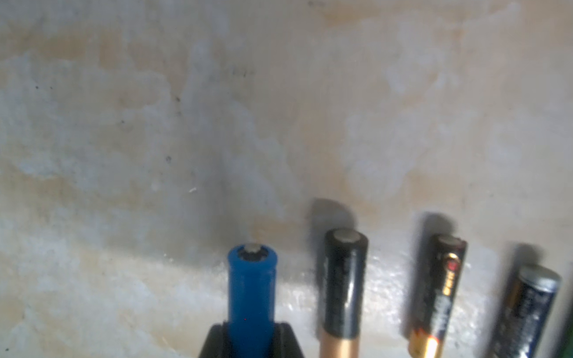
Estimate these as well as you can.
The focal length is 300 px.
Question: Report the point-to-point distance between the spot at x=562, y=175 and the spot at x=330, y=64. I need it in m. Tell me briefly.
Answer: Close to 0.079 m.

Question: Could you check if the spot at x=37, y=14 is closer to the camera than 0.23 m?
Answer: Yes.

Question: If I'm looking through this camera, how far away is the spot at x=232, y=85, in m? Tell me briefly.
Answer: Depth: 0.097 m.

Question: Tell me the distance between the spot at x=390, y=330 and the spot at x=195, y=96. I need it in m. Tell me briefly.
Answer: 0.108 m

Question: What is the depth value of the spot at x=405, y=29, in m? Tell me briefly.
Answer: Roughly 0.092 m.

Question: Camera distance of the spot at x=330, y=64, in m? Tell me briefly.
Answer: Estimated at 0.095 m.

